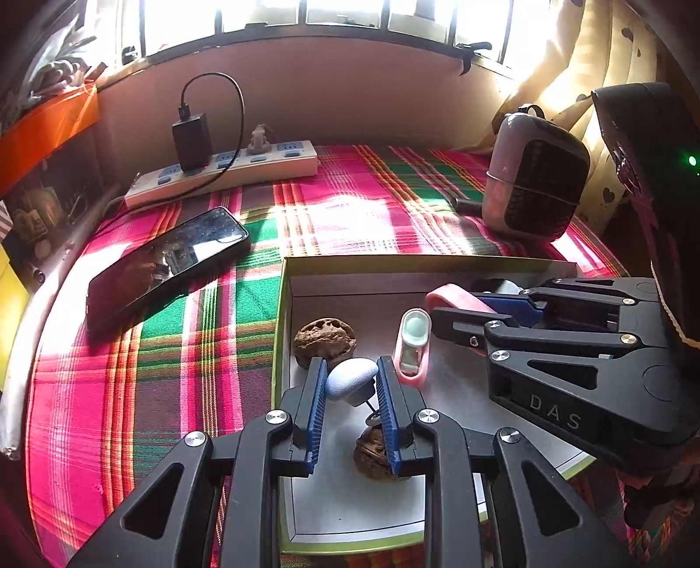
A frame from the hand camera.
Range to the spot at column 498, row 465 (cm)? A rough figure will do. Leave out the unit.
6
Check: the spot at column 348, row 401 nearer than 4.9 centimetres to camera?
no
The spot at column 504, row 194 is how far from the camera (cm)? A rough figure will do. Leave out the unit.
21
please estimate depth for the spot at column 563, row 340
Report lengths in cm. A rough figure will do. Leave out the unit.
7
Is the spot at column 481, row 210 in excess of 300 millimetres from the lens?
no
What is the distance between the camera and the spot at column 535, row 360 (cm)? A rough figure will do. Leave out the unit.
7
